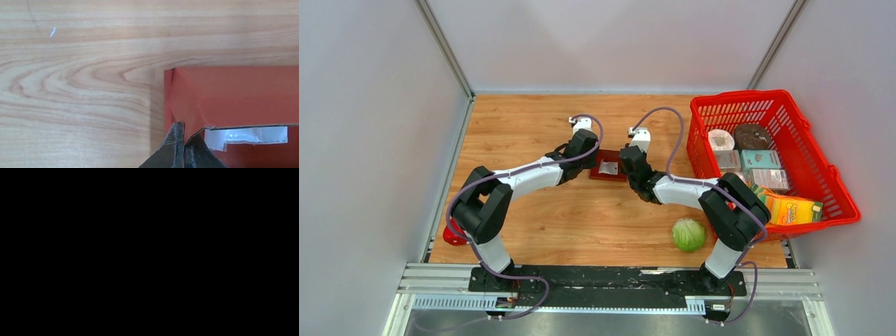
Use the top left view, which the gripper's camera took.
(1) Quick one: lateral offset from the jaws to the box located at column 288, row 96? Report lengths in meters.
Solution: Roughly 0.05 meters right for the box located at column 288, row 96.
